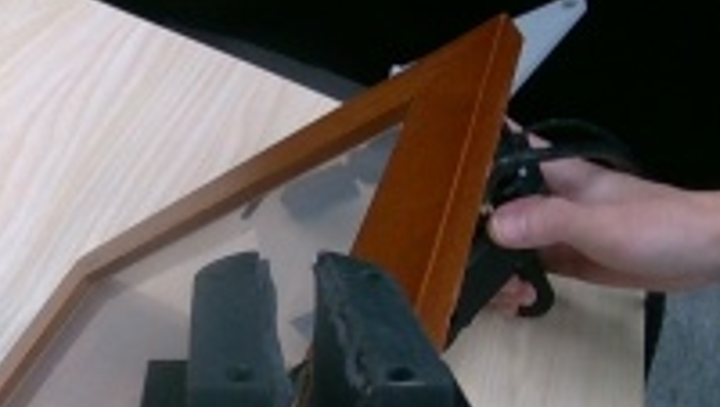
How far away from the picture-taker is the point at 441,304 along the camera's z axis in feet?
0.420

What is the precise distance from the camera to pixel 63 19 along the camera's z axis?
51.3 centimetres

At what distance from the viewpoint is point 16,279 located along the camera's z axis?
355 millimetres

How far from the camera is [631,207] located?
38.9 centimetres

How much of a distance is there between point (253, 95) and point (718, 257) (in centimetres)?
28.2

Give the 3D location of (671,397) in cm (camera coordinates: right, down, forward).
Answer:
(56.3, 36.3, 154.3)

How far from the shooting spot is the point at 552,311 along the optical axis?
0.477 m

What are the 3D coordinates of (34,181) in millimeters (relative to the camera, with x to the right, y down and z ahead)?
(-176, -13, 403)

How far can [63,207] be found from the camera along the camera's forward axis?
0.398 m

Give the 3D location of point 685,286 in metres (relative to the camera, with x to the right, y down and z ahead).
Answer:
(0.157, 0.042, 0.419)

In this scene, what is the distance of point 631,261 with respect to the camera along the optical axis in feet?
1.273

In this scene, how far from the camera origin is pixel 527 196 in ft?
1.202

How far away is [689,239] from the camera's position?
39.5 centimetres
